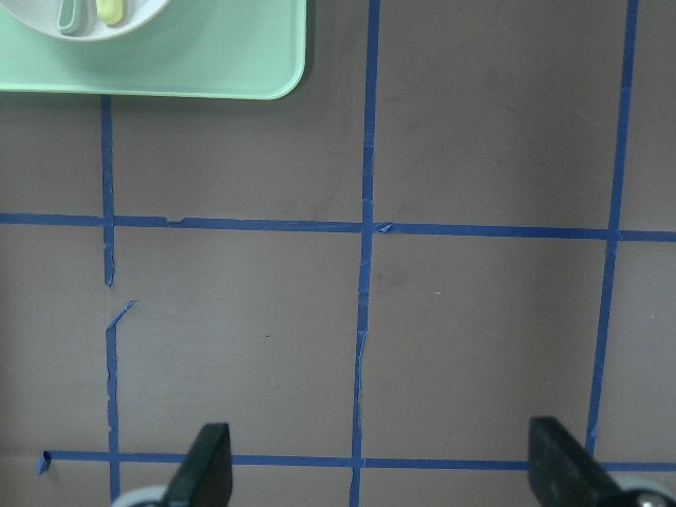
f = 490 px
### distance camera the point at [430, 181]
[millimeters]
461 mm

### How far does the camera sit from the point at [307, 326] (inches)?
18.8 in

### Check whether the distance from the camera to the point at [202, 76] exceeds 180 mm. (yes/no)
yes

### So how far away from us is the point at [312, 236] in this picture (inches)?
18.3 in

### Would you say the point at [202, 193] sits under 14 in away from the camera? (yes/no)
no

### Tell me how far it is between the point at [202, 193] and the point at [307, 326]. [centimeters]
16.1 cm

